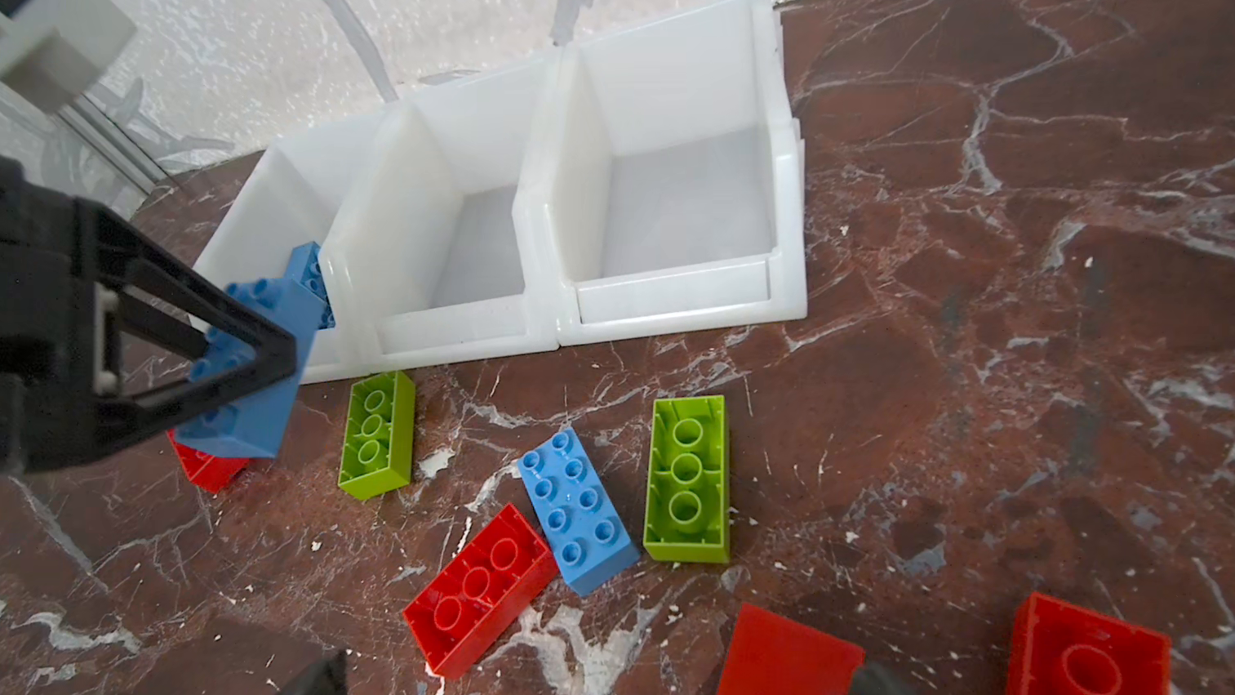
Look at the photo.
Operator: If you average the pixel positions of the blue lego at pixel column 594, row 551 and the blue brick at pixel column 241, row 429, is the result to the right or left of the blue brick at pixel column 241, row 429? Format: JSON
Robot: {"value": "right"}
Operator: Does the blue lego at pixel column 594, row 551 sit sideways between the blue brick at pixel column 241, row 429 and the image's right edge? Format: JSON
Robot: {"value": "yes"}
